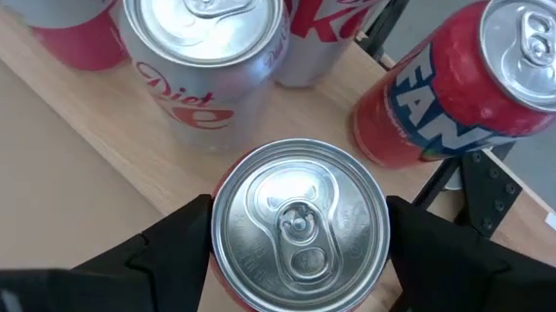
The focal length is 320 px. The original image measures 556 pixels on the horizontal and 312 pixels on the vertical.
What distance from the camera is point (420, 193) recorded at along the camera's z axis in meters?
0.22

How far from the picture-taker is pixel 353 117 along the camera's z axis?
21.8cm

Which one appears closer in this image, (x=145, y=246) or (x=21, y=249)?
(x=145, y=246)

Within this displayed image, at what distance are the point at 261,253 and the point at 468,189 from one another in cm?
19.9

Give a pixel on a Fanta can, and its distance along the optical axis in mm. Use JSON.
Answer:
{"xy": [470, 81], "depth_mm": 123}

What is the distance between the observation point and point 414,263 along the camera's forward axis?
86mm

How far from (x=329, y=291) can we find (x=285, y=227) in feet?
0.07

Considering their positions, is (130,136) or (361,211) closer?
(361,211)

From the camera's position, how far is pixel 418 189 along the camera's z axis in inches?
8.53

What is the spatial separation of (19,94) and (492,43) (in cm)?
30.6

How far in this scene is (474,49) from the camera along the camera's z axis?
12.1 cm

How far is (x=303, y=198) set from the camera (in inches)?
3.66

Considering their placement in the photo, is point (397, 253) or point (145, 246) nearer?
point (145, 246)

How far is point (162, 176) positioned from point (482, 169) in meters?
0.23

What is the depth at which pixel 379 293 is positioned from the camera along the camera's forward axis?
0.20m

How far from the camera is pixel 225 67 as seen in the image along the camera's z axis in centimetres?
9.8

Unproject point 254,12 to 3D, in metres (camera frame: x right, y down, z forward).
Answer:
(-0.008, -0.047, 0.102)

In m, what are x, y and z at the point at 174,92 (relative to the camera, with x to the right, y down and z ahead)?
(-0.036, -0.022, 0.107)
